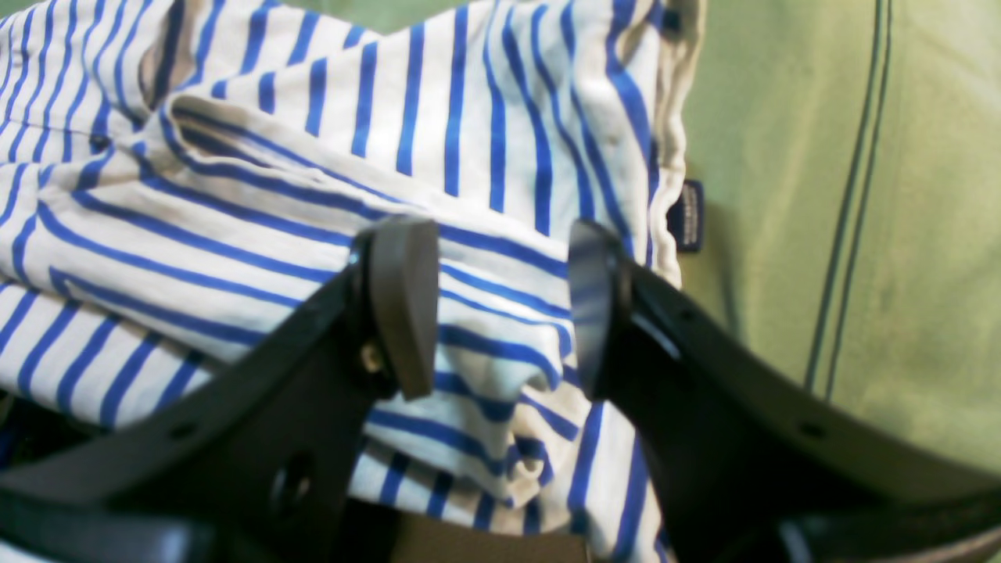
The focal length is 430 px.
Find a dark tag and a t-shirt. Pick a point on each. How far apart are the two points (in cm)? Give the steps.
Dark tag: at (688, 215), depth ≈ 18.5 cm
T-shirt: at (235, 196), depth ≈ 16.9 cm
Difference in the image plane ≈ 18.6 cm
Depth difference = 18.5 - 16.9 = 1.6 cm
Distance = sqrt(difference in the image plane^2 + depth difference^2) = sqrt(18.6^2 + 1.6^2) = 18.7 cm
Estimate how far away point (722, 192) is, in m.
0.188
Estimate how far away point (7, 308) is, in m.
0.167
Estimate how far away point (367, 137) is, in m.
0.176
